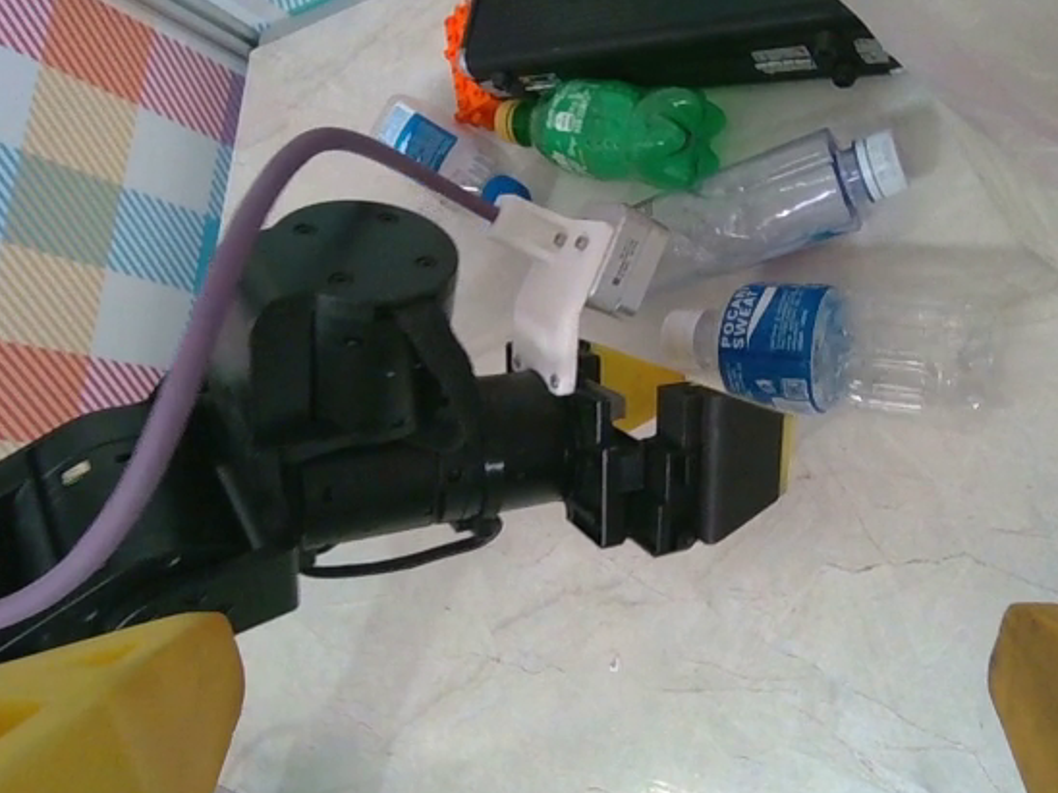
Please work out how wide the green bottle at pixel (607,130) is.

0.057 m, roughly.

The small bottle at pixel (448,149) is how far from the blue label at pixel (775,325)?

That's roughly 0.278 m.

Camera distance of the green bottle at pixel (607,130)?

I'd estimate 0.446 m.

Depth-wise, which is further back, the small bottle at pixel (448,149) or the blue label at pixel (775,325)?

The small bottle is more distant.

